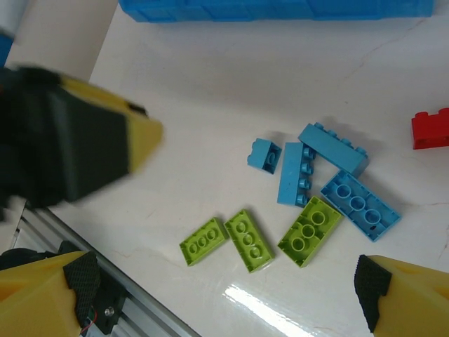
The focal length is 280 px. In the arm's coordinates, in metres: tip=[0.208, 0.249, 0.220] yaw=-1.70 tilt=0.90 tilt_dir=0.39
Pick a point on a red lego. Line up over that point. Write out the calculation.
Red lego: pixel (431, 129)
Going straight down, the gripper lands at: (340, 254)
Gap right in the picture ≈ 0.084 m
Gap up in the picture ≈ 0.098 m
Picture right, in the arm's axes = (cos(yaw), sin(yaw)) = (cos(-1.70), sin(-1.70)) = (-0.129, -0.992)
Picture up, in the arm's axes = (-sin(yaw), cos(yaw)) = (0.992, -0.129)
Move = gap right × picture right + gap up × picture up = 0.084 × (-0.129, -0.992) + 0.098 × (0.992, -0.129) = (0.086, -0.096) m
Target = tip + move = (0.208, 0.249) + (0.086, -0.096) = (0.294, 0.153) m
Distance to move = √(0.086² + (-0.096)²) = 0.129 m
Lined up before moving (within 0.02 m)? 0.129 ≥ 0.02, so no
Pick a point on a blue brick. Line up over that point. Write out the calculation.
Blue brick: pixel (345, 192)
Going straight down, the gripper lands at: (340, 254)
Gap right in the picture ≈ 0.013 m
Gap up in the picture ≈ 0.056 m
Picture right, in the arm's axes = (cos(yaw), sin(yaw)) = (cos(-1.70), sin(-1.70)) = (-0.129, -0.992)
Picture up, in the arm's axes = (-sin(yaw), cos(yaw)) = (0.992, -0.129)
Move = gap right × picture right + gap up × picture up = 0.013 × (-0.129, -0.992) + 0.056 × (0.992, -0.129) = (0.054, -0.020) m
Target = tip + move = (0.208, 0.249) + (0.054, -0.020) = (0.262, 0.229) m
Distance to move = √(0.054² + (-0.020)²) = 0.058 m
Lined up before moving (within 0.02 m)? 0.058 ≥ 0.02, so no
